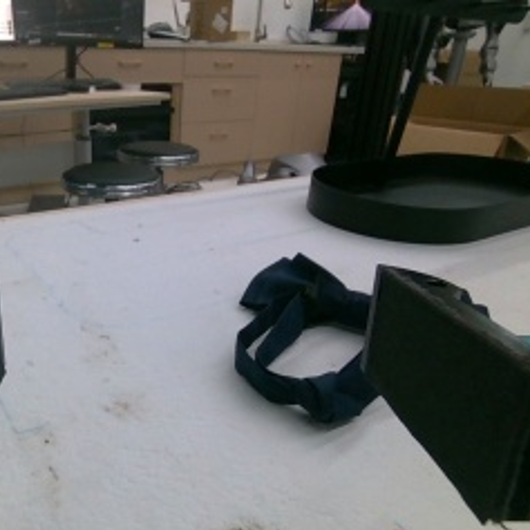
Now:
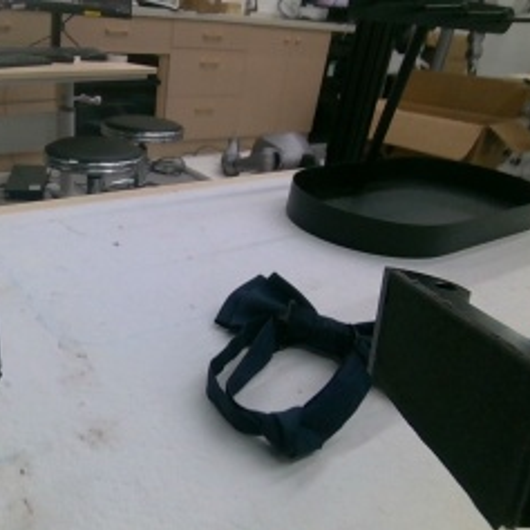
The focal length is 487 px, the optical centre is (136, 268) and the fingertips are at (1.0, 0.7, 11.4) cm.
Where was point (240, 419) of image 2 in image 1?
[272, 386]
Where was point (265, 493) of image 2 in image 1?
[302, 458]
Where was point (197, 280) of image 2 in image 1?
[220, 269]
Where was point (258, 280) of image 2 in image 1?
[282, 262]
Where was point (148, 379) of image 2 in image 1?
[174, 356]
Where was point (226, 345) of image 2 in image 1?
[253, 319]
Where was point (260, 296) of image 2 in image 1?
[285, 276]
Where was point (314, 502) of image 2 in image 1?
[356, 466]
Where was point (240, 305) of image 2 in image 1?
[265, 285]
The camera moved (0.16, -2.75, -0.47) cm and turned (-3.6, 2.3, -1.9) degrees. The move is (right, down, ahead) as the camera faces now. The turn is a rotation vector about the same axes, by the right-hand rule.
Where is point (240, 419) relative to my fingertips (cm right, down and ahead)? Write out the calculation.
Match in image 1: (272, 386)
Lens distortion: small
With the camera's turn undone = (272, 386) rotated by (3.6, -2.3, 1.9) degrees = (246, 357)
Parallax in y = 357 - 419 = -62 px
Pixels from centre = 357 - 268 = 89 px
Depth = (focal length × move down - pixels from centre × move ahead) / parallax = (487 × (-2.75) - 89 × (-0.47)) / (-62) = (-1339.25 - (-41.83)) / (-62) = -1297.42 / (-62) = 20.9 cm
Right of the camera = (x - centre x) × depth / focal length = (240 - 136) × 20.9 / 487 = 4.5 cm
Down from the camera = (y - centre y) × depth / focal length = (419 - 268) × 20.9 / 487 = 6.5 cm
From the fingertips = (right, down, depth) - fingertips = (4.5, 6.5, 20.9) - (1.0, 0.7, 11.4) = (3.5, 5.8, 9.5) cm
Would the fingertips close on that exact spot? no
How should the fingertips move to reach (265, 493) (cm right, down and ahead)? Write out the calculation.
Match in image 1: (302, 458)
Lens distortion: small
With the camera's turn undone = (302, 458) rotated by (3.6, -2.3, 1.9) degrees = (271, 426)
Parallax in y = 426 - 493 = -67 px
Pixels from centre = 426 - 268 = 158 px
Depth = (focal length × move down - pixels from centre × move ahead) / parallax = (487 × (-2.75) - 158 × (-0.47)) / (-67) = (-1339.25 - (-74.26)) / (-67) = -1264.99 / (-67) = 18.9 cm
Right of the camera = (x - centre x) × depth / focal length = (265 - 136) × 18.9 / 487 = 5.0 cm
Down from the camera = (y - centre y) × depth / focal length = (493 - 268) × 18.9 / 487 = 8.7 cm
From the fingertips = (right, down, depth) - fingertips = (5.0, 8.7, 18.9) - (1.0, 0.7, 11.4) = (4.0, 8.0, 7.5) cm
Would the fingertips close on that exact spot? no
